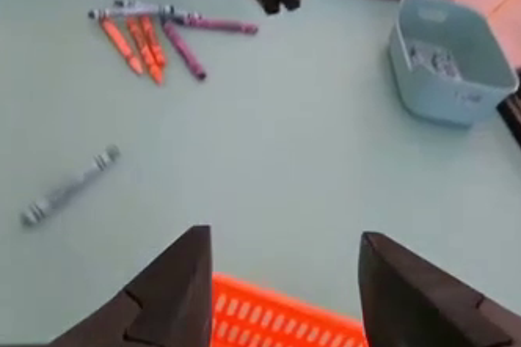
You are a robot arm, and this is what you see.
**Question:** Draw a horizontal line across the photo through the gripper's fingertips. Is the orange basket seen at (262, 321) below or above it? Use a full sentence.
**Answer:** The orange basket seen at (262, 321) appears below the gripper's fingertips in the photo.

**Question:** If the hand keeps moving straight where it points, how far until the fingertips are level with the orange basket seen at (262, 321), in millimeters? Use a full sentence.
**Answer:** Only counting the approach direction, the orange basket is forward of the fingertip plane by 145 millimeters.

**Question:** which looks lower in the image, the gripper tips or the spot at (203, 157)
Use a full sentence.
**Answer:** In the image, the gripper tips appear lower than the spot at (203, 157).

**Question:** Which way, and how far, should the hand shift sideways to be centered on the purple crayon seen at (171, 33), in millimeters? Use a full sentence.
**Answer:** For the fingers to line up with the purple crayon seen at (171, 33), the hand should shift 81 millimeters left.

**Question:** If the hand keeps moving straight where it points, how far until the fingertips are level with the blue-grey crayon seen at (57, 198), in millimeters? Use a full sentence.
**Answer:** Counting only the direction the gripper points, the blue-grey crayon seen at (57, 198) is ahead of the jaw tips by 227 millimeters.

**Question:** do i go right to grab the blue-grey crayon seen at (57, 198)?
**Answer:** no

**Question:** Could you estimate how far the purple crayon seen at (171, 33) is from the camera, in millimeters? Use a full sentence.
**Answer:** Measured from the camera, the purple crayon seen at (171, 33) is 500 millimeters away.

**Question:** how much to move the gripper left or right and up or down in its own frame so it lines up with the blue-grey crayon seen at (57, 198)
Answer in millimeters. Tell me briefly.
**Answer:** Go 139 millimeters left and 89 millimeters down.

